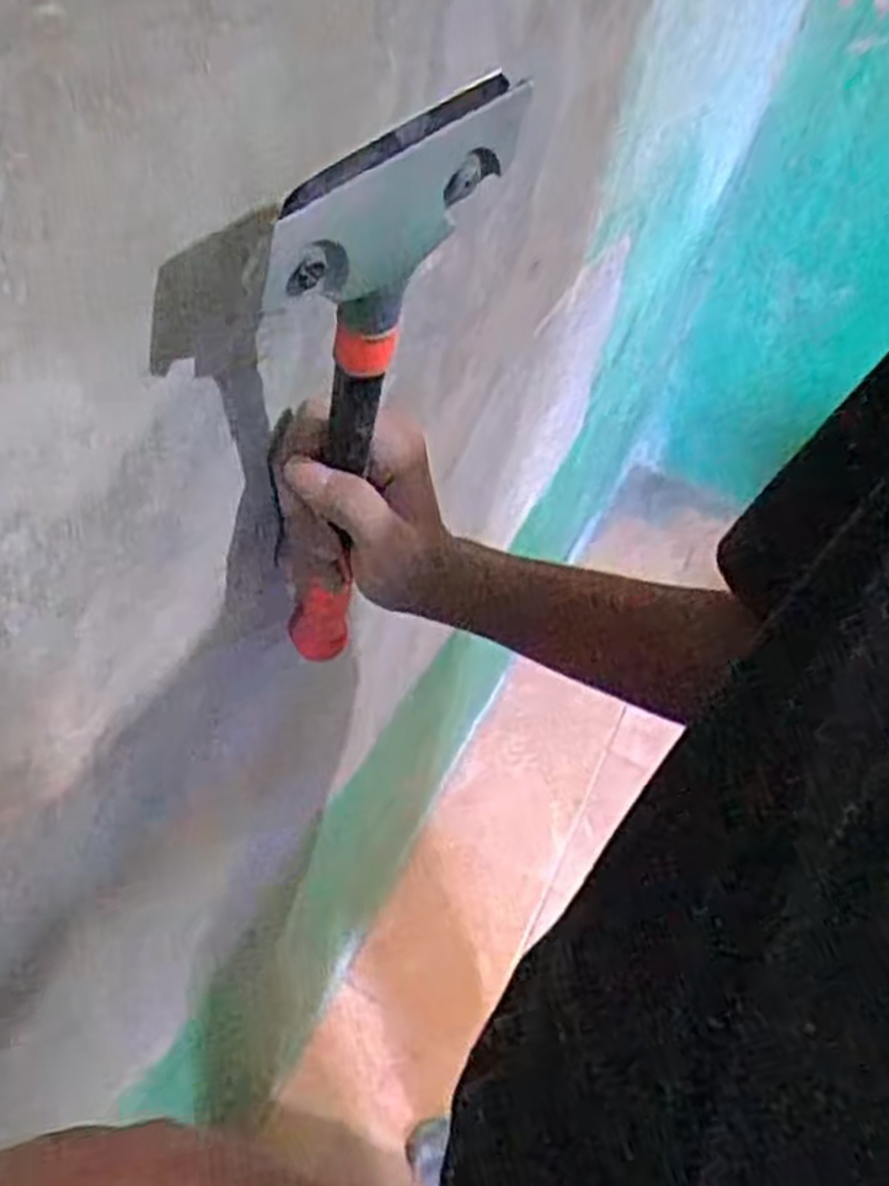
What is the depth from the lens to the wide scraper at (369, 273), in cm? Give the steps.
Opposite edges: (497, 73), (297, 654)
Actual size parallel to the image plane ≈ 26.0 cm
Apparent size = sqrt((497 - 297)^2 + (654 - 73)^2) = 614 px
Focal length ≈ 940 px
Depth = focal length * actual size / apparent size = 940 * 26.0 / 614 = 39.8 cm
